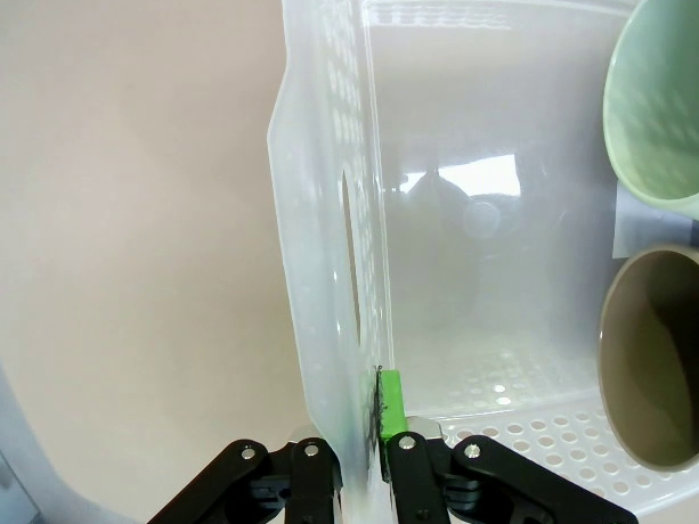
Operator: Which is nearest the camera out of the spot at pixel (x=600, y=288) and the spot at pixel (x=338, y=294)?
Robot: the spot at pixel (x=338, y=294)
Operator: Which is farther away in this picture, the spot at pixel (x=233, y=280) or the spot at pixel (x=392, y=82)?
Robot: the spot at pixel (x=233, y=280)
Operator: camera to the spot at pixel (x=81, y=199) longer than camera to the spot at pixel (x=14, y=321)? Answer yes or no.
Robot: no
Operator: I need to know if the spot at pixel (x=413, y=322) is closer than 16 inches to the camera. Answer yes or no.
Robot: yes
